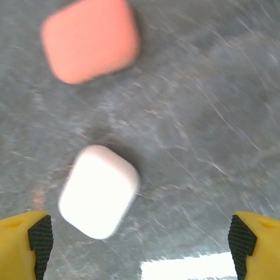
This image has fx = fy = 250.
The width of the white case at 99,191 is 45 millimetres.
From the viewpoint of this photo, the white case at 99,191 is 160 millimetres away.
